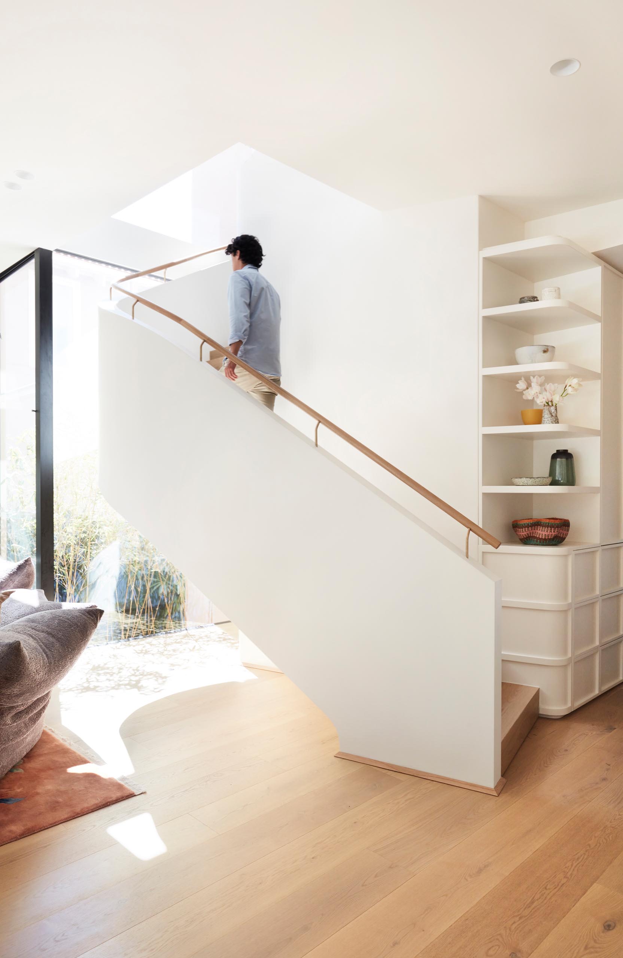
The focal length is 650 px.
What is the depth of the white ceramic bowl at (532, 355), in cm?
373.4
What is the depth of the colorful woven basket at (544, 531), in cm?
366.4
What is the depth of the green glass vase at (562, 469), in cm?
390.4
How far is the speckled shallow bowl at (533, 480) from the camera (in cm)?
373.2
